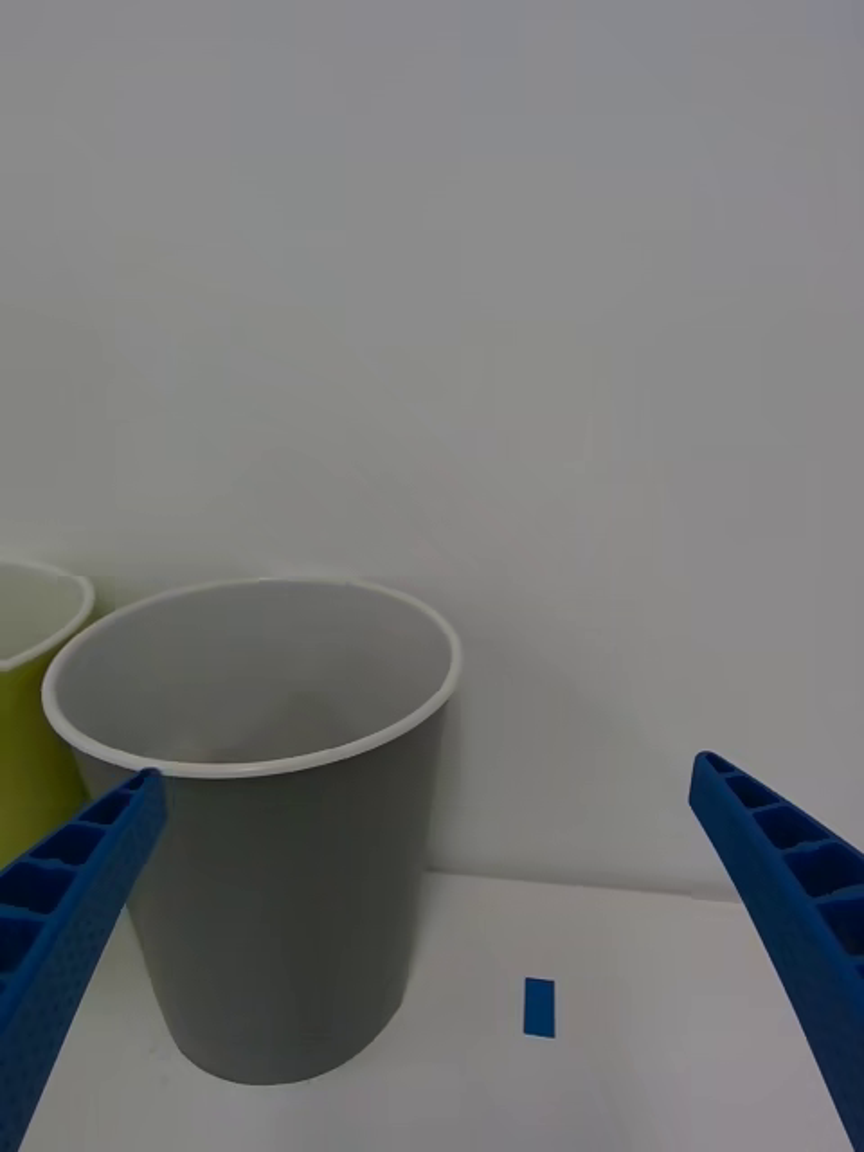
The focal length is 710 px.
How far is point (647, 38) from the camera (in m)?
0.345
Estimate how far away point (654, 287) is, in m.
0.379
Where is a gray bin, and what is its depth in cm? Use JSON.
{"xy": [279, 902], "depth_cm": 31.9}
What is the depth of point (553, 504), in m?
0.427
